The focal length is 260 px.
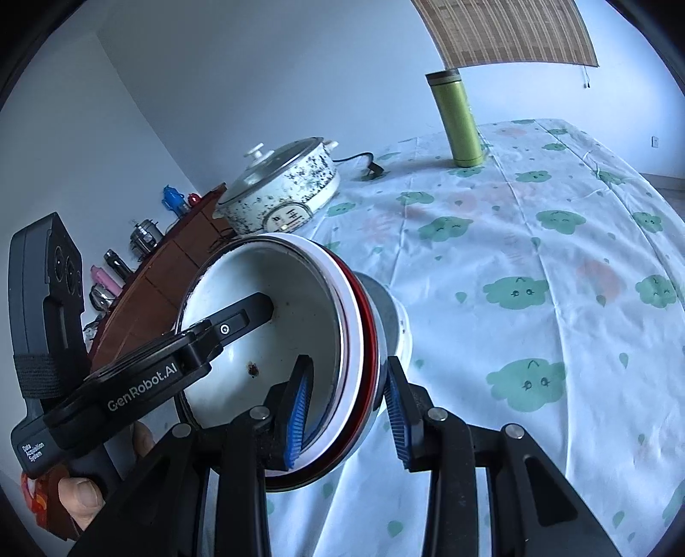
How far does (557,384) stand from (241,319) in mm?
223

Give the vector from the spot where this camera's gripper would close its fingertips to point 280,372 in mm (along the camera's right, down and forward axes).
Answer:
(-41, 11, 23)

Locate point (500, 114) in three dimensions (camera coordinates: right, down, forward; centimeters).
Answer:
(101.0, -117.5, 118.8)

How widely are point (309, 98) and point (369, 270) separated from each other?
5.870 ft

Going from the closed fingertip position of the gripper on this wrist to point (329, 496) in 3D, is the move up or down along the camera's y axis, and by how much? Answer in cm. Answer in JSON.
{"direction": "down", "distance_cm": 12.1}

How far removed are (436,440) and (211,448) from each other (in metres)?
0.069

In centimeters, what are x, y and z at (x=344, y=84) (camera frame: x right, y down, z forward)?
(-0.3, -139.7, 133.7)

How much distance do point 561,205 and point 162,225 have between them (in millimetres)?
2767

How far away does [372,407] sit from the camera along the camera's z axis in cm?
9.5

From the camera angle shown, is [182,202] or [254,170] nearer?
[254,170]

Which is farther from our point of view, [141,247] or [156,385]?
[141,247]

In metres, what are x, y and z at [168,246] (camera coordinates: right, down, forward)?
(-1.404, -0.384, 1.719)

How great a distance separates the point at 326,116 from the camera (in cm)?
156.0

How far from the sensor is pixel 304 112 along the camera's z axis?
1556 mm

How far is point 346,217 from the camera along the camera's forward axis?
1.467ft

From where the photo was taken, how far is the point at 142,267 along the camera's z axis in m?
1.608

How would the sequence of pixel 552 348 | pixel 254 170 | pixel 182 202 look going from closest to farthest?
pixel 552 348
pixel 254 170
pixel 182 202

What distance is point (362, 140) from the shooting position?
1.656 meters

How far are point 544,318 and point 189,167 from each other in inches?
116.82

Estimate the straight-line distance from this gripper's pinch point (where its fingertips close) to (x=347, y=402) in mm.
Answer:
41

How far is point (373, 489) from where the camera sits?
154 millimetres

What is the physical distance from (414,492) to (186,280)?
86.86 inches

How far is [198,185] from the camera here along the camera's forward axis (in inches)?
90.99

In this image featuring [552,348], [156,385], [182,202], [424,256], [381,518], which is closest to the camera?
[156,385]

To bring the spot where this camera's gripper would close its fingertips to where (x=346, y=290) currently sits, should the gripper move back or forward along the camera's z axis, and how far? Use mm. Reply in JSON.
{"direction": "back", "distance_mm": 26}

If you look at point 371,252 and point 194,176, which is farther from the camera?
point 194,176

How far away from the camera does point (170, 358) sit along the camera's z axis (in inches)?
3.12
